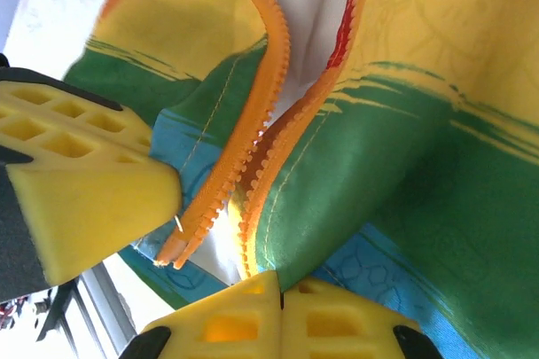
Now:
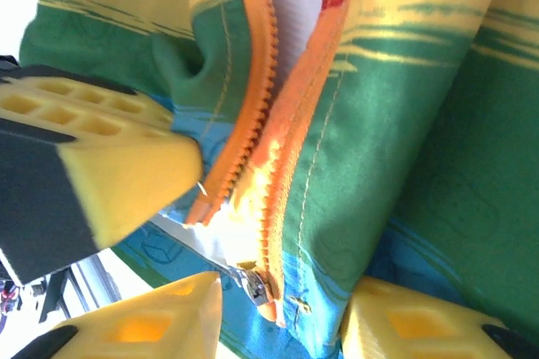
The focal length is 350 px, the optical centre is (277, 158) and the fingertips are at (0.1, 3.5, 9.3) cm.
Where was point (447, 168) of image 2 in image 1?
[449, 224]
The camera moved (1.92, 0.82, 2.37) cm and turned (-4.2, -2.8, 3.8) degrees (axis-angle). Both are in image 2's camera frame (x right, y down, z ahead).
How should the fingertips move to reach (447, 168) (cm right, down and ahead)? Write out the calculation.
Match in image 1: (449, 224)
Lens distortion: small
Corrected for the turn = (449, 224) rotated by (4.2, 2.8, -3.8) degrees = (472, 187)
Disparity in x = 472 - 447 = 25 px
Pixels from centre = 472 - 277 = 195 px
Depth = (focal length * move right - pixels from centre * move ahead) / disparity = (350 * 1.92 - 195 * 2.37) / 25 = (672 - 462.15) / 25 = 209.85 / 25 = 8.4 cm
Right of the camera = (x - centre x) * depth / focal length = (447 - 277) * 8.4 / 350 = 4.1 cm
Down from the camera = (y - centre y) * depth / focal length = (168 - 158) * 8.4 / 350 = 0.2 cm
Offset = (right, down, depth) - fingertips = (4.1, 0.2, 8.4) - (0.1, 3.5, 9.3) = (4.0, -3.3, -0.9) cm
Between the fingers? no
